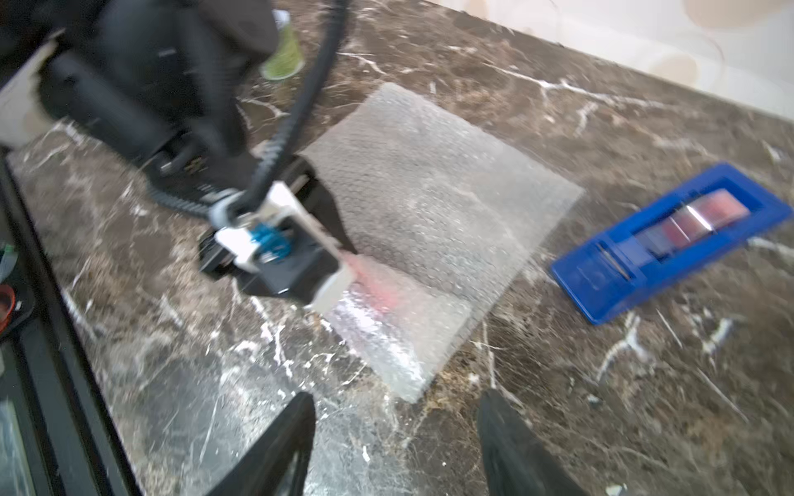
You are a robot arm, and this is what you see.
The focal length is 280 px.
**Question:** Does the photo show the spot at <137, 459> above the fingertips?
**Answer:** no

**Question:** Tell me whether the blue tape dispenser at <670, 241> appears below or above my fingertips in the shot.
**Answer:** above

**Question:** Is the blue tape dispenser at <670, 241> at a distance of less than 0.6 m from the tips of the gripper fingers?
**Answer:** yes

